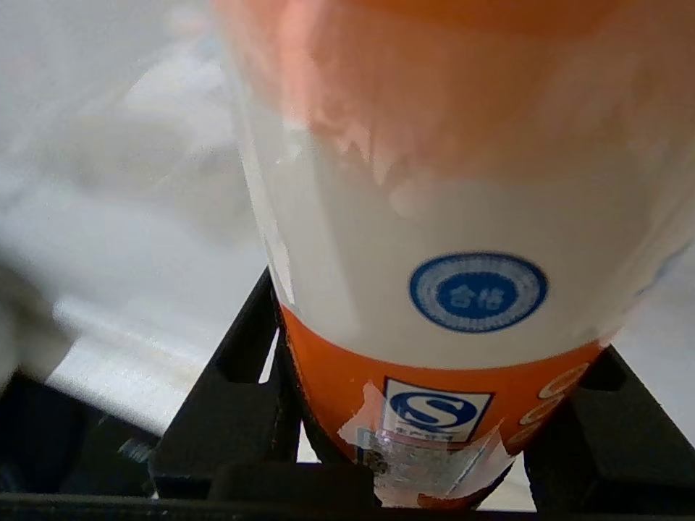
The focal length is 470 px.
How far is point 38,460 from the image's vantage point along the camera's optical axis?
1.472 feet

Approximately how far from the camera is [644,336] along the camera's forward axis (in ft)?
0.837

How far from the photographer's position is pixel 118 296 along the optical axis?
0.463 m

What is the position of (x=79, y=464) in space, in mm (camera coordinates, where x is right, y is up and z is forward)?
(-248, -190, 440)

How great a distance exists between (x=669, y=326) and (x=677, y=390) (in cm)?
5.4

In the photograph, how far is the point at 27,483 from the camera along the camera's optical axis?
1.413 feet

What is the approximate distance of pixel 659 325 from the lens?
24.6 centimetres

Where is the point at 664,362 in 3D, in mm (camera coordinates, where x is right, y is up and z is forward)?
(181, -58, 261)

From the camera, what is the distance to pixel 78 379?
0.514 meters

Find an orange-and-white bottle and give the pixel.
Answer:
(476, 218)

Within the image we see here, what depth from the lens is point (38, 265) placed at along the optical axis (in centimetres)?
48.2

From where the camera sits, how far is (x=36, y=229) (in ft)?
1.411
